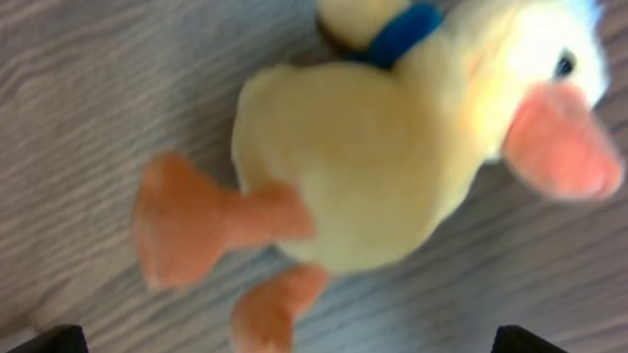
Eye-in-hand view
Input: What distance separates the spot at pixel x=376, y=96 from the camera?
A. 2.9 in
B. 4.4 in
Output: B.
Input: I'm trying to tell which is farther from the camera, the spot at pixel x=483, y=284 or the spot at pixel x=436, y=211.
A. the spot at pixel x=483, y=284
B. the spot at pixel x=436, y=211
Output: A.
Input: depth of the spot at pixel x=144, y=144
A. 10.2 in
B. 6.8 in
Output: B.
